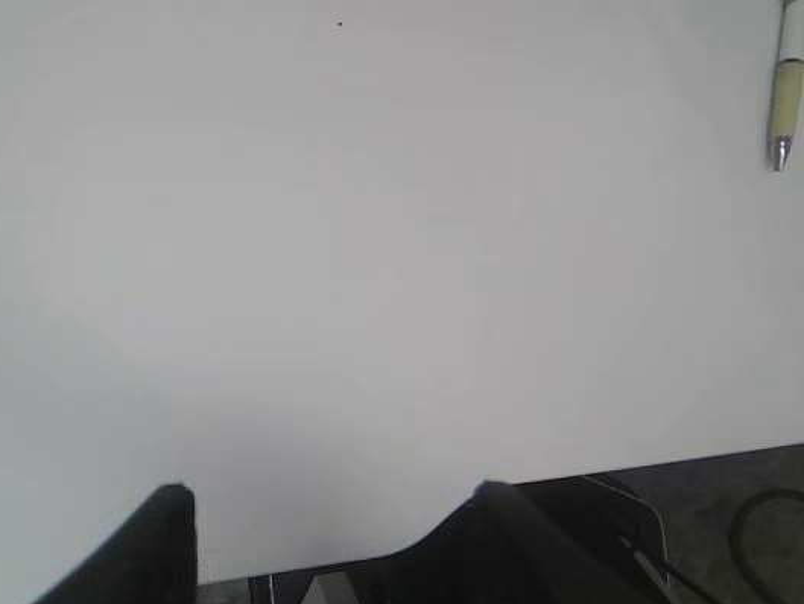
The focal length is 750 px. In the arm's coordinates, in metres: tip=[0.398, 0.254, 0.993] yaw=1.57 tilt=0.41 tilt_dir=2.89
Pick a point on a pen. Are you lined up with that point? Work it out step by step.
Pen: at (789, 76)
Spot straight below the gripper: (270, 423)
Error right in the picture ≈ 0.248 m
Error up in the picture ≈ 0.169 m
Picture right, in the arm's axes = (cos(yaw), sin(yaw)) = (cos(1.57), sin(1.57)) = (0.001, 1.000)
Picture up, in the arm's axes = (-sin(yaw), cos(yaw)) = (-1.000, 0.001)
Move = error right · picture right + error up · picture up = 0.248 · (0.001, 1.000) + 0.169 · (-1.000, 0.001) = (-0.169, 0.248) m
Target = tip + move = (0.398, 0.254) + (-0.169, 0.248) = (0.229, 0.502) m
Length of the move = √((-0.169)² + 0.248²) = 0.300 m
Lined up (within 0.02 m)? 0.300 ≥ 0.02, so no
